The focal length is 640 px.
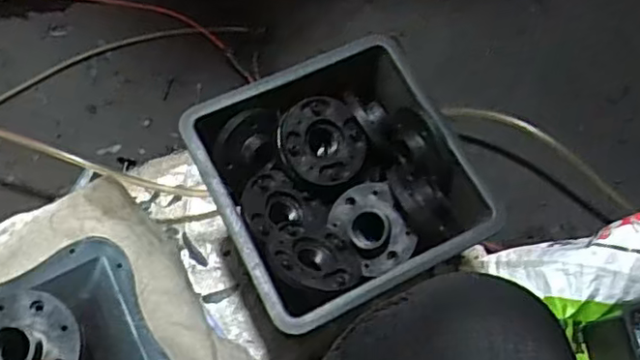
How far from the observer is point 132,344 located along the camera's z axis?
1.829 ft

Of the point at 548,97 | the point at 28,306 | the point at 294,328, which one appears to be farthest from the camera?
the point at 548,97

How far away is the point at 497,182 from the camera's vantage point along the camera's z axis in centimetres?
92.0

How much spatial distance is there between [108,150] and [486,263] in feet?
1.78

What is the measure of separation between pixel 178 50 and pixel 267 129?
0.36m

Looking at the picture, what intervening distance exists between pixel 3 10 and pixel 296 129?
582mm

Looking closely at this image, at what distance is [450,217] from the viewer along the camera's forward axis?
67.3cm

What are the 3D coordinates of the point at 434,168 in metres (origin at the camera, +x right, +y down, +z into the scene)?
(0.124, -0.012, 0.689)

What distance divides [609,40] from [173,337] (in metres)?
0.77

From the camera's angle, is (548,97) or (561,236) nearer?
(561,236)

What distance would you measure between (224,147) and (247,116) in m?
0.04

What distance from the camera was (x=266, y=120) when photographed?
68.4 centimetres

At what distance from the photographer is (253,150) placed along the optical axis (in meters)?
0.68

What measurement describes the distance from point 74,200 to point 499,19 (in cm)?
70.9

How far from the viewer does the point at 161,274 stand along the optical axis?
585 millimetres

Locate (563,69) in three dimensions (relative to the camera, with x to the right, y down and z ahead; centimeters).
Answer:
(38.1, -17.4, 99.7)

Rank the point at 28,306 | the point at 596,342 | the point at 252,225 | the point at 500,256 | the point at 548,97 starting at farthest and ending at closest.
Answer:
the point at 548,97 → the point at 500,256 → the point at 596,342 → the point at 252,225 → the point at 28,306

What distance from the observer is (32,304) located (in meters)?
0.50

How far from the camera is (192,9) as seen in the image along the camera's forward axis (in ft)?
3.58

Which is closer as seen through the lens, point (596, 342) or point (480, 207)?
point (480, 207)

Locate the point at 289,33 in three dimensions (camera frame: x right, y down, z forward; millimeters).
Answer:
(-51, -244, 1059)

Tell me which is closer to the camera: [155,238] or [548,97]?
[155,238]

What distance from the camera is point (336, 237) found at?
657mm
